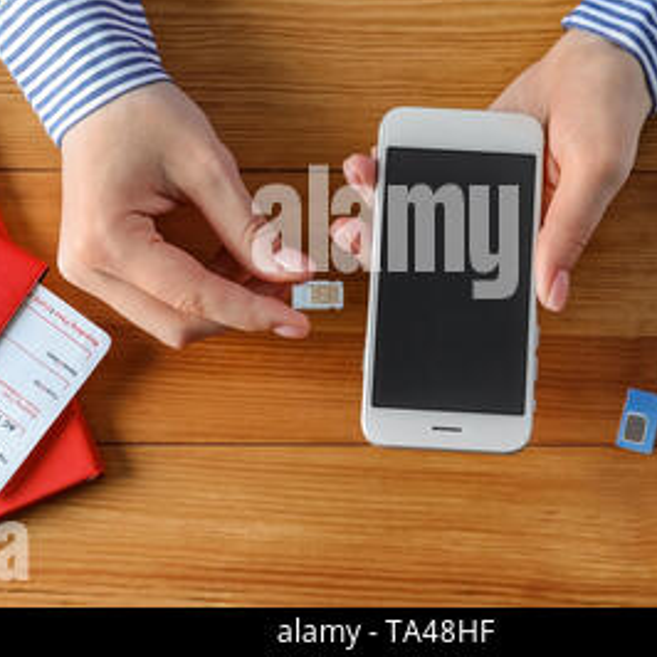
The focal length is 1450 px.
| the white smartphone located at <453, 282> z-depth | 59 centimeters |
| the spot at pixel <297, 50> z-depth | 63 centimeters |
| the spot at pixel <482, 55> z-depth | 64 centimeters |
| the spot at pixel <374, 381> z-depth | 59 centimeters |
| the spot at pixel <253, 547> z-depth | 61 centimeters |
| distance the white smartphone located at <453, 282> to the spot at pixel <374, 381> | 5 centimeters |
